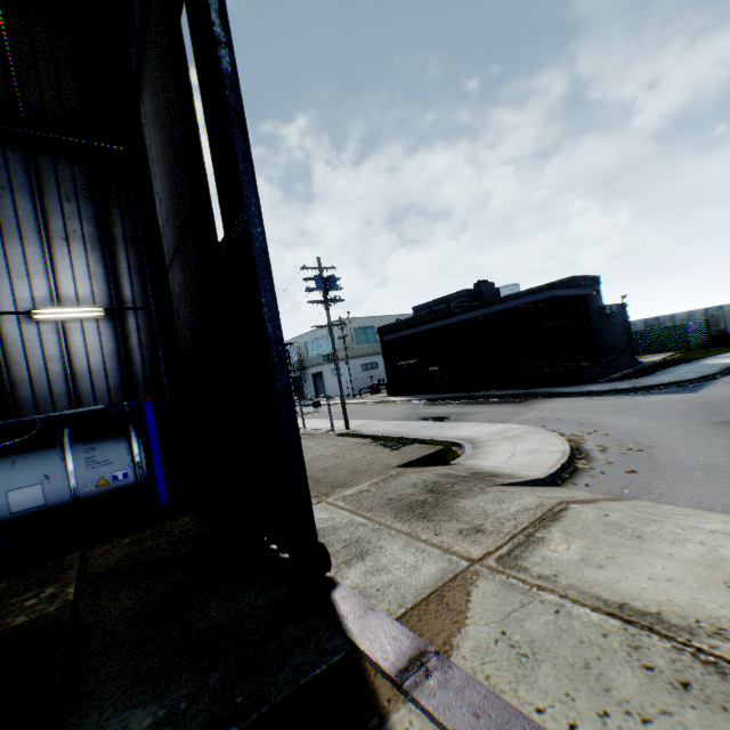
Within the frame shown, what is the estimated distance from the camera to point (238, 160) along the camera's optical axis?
189 inches

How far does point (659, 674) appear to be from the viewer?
2.85m

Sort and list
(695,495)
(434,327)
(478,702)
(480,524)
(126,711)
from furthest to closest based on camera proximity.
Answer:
(434,327), (695,495), (480,524), (126,711), (478,702)

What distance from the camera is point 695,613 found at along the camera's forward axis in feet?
11.1

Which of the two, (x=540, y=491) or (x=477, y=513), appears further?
(x=540, y=491)

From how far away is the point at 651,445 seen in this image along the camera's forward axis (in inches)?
397

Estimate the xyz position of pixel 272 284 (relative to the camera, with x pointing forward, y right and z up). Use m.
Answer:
(4.89, -1.24, 1.08)

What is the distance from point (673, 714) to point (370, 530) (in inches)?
168

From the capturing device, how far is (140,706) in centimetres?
341

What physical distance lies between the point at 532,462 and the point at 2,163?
16.6m

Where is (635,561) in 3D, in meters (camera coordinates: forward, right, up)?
(4.24, 3.15, -2.29)

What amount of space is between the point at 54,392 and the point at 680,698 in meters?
14.8

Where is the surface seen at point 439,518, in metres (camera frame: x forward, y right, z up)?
(6.27, 1.28, -2.63)

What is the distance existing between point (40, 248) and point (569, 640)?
14783 mm

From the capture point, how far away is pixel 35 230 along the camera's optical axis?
34.7ft

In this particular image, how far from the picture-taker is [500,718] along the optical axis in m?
2.69

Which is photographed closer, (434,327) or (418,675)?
(418,675)

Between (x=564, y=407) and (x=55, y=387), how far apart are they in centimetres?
1998

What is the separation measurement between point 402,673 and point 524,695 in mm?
995

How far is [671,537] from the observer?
15.0ft

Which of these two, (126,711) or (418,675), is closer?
(418,675)

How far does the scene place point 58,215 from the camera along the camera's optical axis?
35.6ft

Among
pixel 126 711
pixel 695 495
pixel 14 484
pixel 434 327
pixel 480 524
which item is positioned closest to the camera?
pixel 126 711
